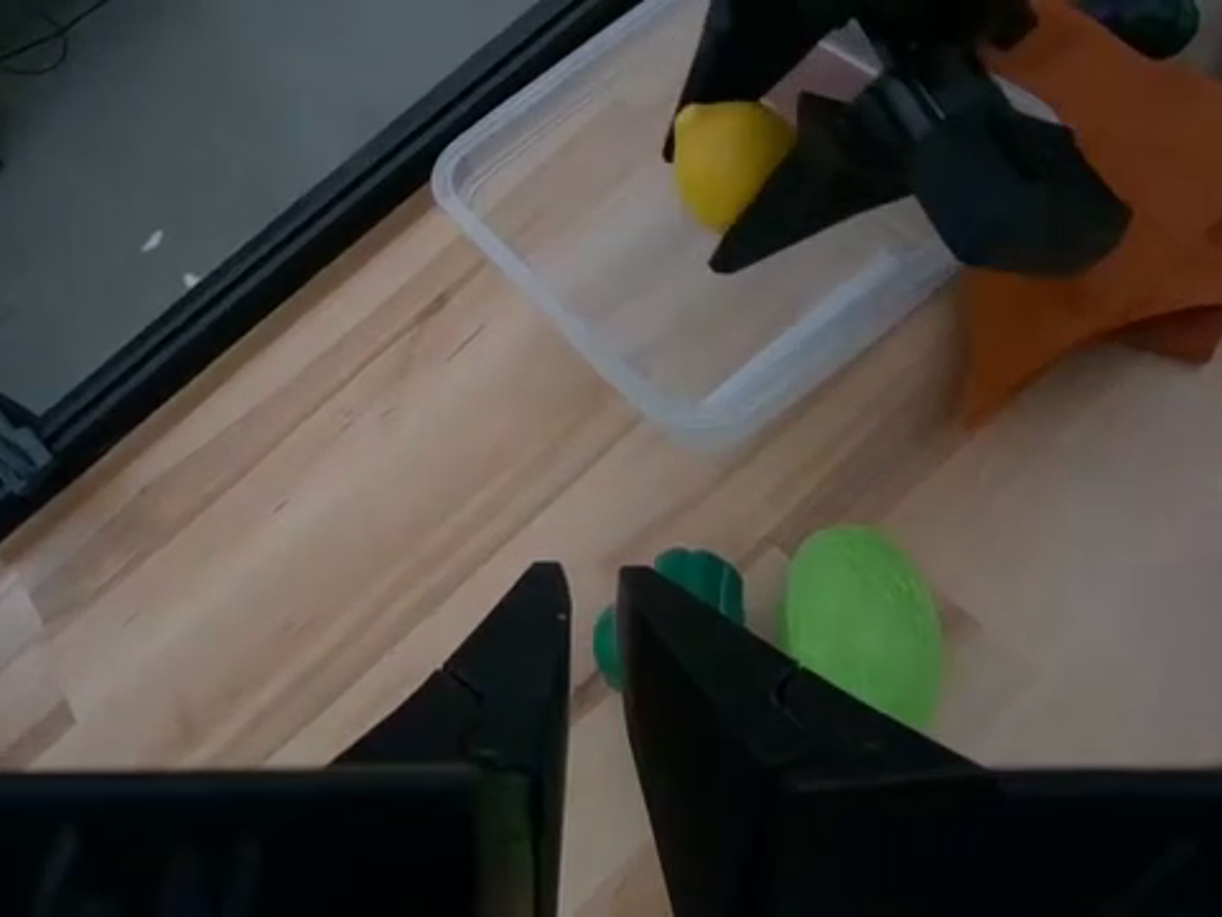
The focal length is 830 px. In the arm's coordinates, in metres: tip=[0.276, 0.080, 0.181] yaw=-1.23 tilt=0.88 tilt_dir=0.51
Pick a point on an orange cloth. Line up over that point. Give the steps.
Orange cloth: at (1200, 156)
Going straight down, the gripper lands at: (665, 804)
Offset right in the picture: about 0.195 m
Offset up in the picture: about 0.184 m
Picture right, in the arm's axes = (cos(yaw), sin(yaw)) = (cos(-1.23), sin(-1.23)) = (0.334, -0.942)
Picture up, in the arm's axes = (-sin(yaw), cos(yaw)) = (0.942, 0.334)
Move = offset right * picture right + offset up * picture up = 0.195 * (0.334, -0.942) + 0.184 * (0.942, 0.334) = (0.238, -0.122) m
New position = tip + move = (0.276, 0.080) + (0.238, -0.122) = (0.514, -0.042) m
Distance to move = sqrt(0.238^2 + (-0.122)^2) = 0.267 m
Lined up to begin with (within 0.02 m)? 0.267 >= 0.02, so no
